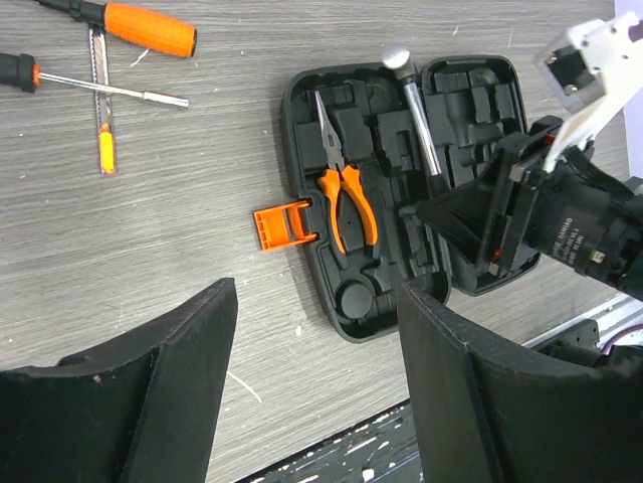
Operator: Rotate the picture 90 degrees anticlockwise: which edge, bottom or top, is the black case @ [472, 93] now closer to?
Robot: Top.
Operator: If the black case @ [472, 93] gets towed away from the middle of the image, which side goes last, left or right?
Robot: Left.
